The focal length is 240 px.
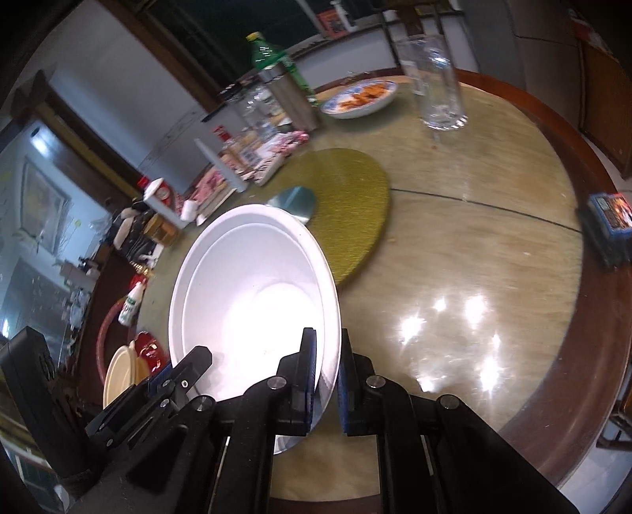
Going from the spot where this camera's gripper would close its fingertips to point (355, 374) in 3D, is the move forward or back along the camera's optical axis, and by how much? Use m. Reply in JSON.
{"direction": "back", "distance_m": 0.044}

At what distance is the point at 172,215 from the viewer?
541 millimetres

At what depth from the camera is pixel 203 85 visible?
114.4cm

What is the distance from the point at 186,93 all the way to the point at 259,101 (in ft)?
3.261

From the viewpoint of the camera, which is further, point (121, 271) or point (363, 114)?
point (121, 271)

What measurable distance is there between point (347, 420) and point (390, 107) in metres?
0.574

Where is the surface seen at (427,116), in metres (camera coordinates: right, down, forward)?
(0.166, -0.245, 0.300)

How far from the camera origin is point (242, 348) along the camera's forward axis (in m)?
0.175

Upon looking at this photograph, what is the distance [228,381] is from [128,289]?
147.9 centimetres

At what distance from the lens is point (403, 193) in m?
0.310

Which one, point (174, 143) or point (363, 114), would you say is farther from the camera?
point (174, 143)

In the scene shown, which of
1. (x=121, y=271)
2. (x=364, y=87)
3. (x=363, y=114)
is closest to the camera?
(x=363, y=114)

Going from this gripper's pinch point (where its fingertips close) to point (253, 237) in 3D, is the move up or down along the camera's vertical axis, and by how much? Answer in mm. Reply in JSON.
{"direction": "up", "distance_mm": 60}

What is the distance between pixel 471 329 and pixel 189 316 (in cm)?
24.9

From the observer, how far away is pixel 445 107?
0.255 meters

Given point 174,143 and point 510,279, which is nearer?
point 510,279

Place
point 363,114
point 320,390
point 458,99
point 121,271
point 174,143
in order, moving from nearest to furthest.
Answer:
1. point 320,390
2. point 458,99
3. point 363,114
4. point 121,271
5. point 174,143

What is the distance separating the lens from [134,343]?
287mm

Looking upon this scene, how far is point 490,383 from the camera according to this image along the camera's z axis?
16.2 centimetres

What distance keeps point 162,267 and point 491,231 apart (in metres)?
0.750

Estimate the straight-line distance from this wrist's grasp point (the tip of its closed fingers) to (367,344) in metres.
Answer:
0.126

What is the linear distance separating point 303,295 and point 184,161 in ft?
6.571

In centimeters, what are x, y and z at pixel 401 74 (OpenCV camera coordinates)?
(24.2, -60.6, 53.5)

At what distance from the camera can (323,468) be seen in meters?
0.190

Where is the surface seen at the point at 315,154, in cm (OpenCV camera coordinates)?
(-1.4, -22.7, 43.2)

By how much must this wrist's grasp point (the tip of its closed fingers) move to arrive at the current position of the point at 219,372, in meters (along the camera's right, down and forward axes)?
(-0.080, 0.041, 0.035)

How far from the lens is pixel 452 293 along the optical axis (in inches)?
8.69
